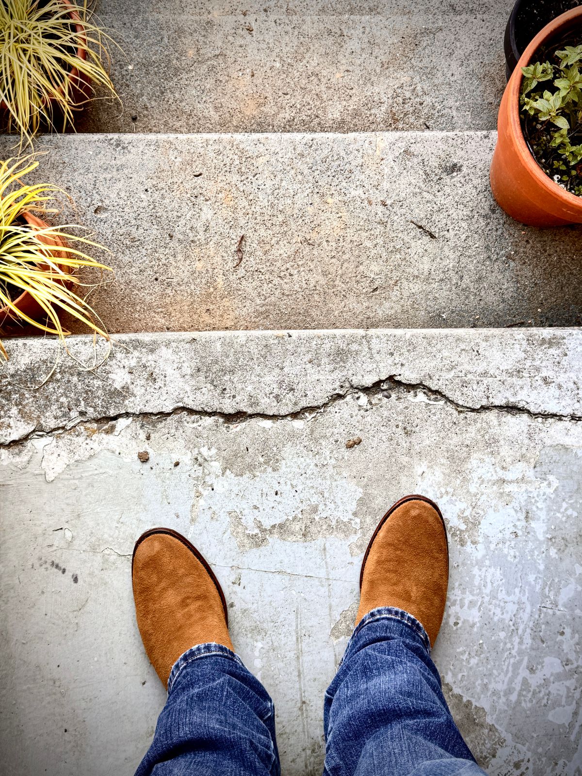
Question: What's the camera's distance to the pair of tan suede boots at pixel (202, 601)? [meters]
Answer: Its depth is about 0.659 m.

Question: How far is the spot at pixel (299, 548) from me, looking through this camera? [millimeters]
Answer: 651 mm.

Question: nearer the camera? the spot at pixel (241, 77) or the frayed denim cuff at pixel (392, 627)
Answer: Looks like the frayed denim cuff at pixel (392, 627).

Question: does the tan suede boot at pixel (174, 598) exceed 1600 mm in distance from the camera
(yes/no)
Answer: No.

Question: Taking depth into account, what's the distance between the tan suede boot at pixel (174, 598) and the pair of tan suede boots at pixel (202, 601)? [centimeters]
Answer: It comes to 3.8 cm.

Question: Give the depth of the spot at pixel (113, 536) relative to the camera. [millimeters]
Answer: 659 mm, roughly.

